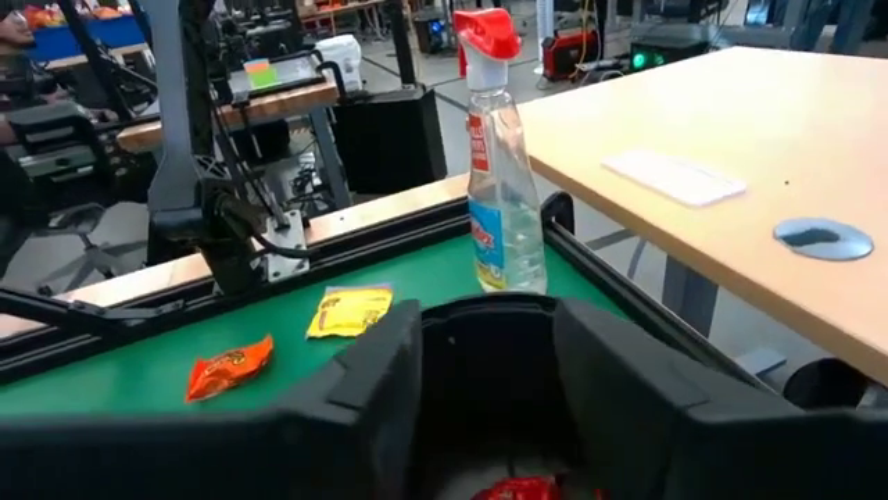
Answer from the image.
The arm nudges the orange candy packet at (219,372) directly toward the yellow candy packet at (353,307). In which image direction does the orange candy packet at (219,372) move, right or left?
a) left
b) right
b
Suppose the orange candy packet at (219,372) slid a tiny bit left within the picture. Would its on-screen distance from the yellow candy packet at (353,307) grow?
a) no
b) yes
b
